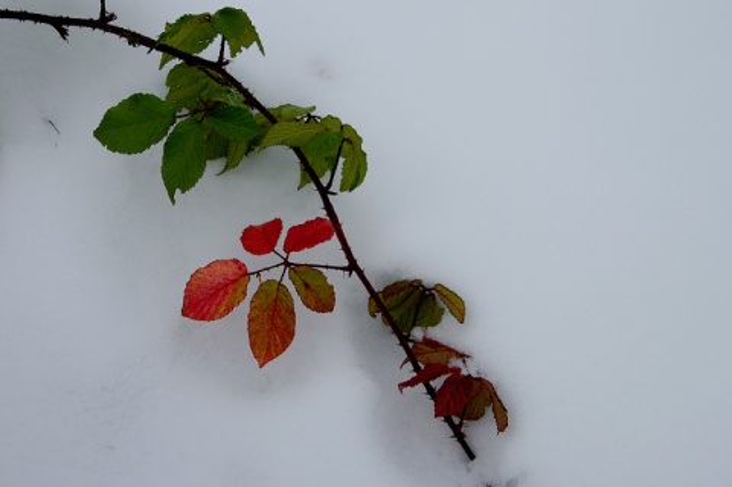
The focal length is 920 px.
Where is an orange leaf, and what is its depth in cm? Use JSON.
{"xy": [270, 321], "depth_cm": 54.2}
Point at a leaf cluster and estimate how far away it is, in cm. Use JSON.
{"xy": [270, 293], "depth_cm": 54.7}
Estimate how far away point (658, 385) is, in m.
0.60
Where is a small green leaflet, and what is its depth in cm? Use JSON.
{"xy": [183, 158], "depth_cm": 53.9}
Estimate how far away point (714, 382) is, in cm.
60.8
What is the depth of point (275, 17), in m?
0.70
